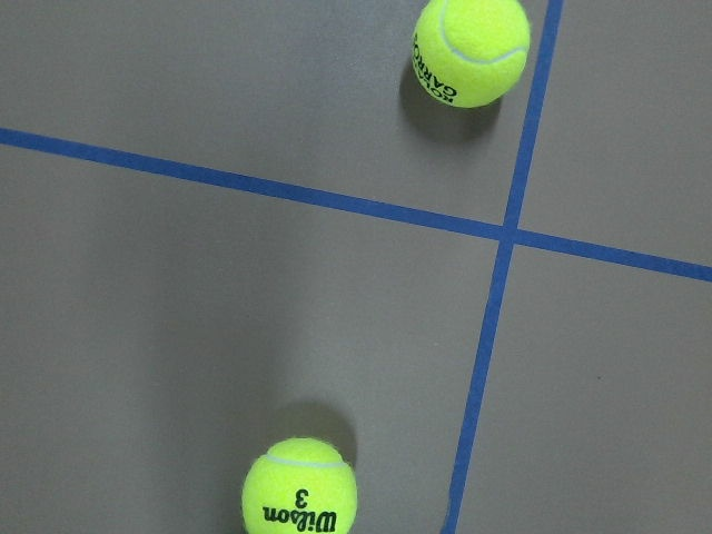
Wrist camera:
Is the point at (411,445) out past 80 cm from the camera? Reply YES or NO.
NO
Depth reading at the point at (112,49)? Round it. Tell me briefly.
About 33 cm from the camera.
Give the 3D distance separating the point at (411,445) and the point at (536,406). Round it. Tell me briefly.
That's roughly 9 cm.
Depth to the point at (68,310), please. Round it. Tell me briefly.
Approximately 34 cm.
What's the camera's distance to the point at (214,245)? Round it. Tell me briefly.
I'd estimate 34 cm.
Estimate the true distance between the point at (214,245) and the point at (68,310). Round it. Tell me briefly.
Somewhere around 10 cm.
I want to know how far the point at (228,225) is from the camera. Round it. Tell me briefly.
The depth is 34 cm.
